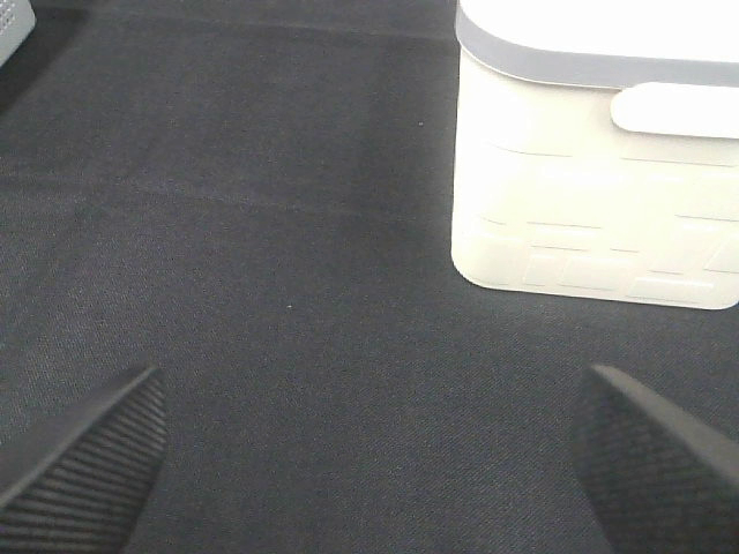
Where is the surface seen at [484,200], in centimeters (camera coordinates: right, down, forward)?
(7.3, -3.6, 36.8)

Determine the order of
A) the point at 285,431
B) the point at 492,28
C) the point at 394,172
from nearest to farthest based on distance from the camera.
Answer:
the point at 492,28 < the point at 285,431 < the point at 394,172

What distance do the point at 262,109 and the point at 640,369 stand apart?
0.406 meters

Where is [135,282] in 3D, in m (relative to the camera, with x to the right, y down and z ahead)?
(-0.176, 0.019, 0.437)

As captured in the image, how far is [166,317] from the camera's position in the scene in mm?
417

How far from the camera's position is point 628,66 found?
28.4 centimetres

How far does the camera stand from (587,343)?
40.8 centimetres

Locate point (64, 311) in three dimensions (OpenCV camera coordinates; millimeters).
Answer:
(-220, 39, 420)

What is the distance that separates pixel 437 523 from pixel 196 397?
0.556 feet

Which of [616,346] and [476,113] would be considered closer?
[476,113]

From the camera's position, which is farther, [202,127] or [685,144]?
[202,127]

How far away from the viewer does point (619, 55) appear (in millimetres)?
282

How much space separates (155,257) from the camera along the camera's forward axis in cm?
45.2

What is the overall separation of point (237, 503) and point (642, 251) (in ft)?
0.982

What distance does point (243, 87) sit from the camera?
595 mm

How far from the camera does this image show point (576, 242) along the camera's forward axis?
385 mm

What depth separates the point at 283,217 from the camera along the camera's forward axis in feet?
1.576

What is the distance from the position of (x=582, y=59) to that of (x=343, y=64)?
0.380 meters

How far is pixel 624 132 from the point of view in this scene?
31.2 centimetres

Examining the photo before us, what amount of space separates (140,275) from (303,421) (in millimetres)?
176

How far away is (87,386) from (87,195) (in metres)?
0.184

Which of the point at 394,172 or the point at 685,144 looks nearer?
the point at 685,144

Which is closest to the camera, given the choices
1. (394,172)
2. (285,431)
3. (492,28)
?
(492,28)
